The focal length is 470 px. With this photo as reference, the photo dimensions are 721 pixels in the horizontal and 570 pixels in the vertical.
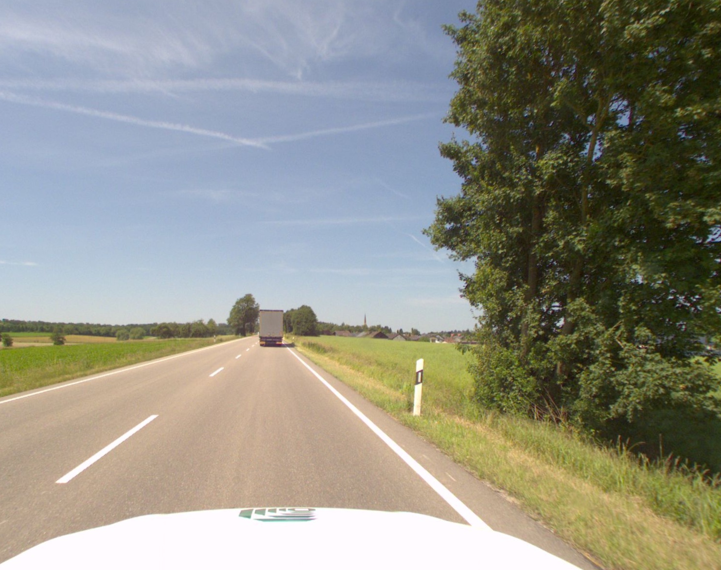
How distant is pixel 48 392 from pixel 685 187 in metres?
13.3

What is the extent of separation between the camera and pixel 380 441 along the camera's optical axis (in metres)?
6.50

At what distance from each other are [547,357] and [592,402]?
4.66 feet

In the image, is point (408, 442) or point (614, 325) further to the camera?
point (614, 325)

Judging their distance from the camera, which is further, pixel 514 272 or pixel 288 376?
pixel 288 376

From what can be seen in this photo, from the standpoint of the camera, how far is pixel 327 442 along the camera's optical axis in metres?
6.34

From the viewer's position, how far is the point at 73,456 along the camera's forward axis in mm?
5138

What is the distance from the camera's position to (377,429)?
290 inches

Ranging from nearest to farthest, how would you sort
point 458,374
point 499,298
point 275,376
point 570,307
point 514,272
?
point 570,307, point 499,298, point 514,272, point 275,376, point 458,374

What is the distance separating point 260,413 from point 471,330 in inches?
292

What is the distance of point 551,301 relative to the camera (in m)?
11.5

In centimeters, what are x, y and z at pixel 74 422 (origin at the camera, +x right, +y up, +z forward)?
(-489, -231, 715)

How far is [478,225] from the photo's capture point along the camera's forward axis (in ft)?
42.8

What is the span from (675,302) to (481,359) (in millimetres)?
4750

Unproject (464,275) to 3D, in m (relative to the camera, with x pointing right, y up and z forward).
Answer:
(2.92, 0.22, 15.05)

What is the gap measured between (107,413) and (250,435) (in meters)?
3.59

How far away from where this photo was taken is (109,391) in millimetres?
11239

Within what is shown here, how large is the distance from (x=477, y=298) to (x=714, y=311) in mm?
4827

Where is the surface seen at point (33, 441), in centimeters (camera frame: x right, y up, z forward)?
(-462, -218, 578)

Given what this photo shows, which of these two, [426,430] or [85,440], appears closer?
[85,440]

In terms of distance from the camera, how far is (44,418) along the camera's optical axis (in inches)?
289

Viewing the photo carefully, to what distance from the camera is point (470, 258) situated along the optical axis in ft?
45.1

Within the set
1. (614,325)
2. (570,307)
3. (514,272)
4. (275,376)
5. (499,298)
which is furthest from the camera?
(275,376)
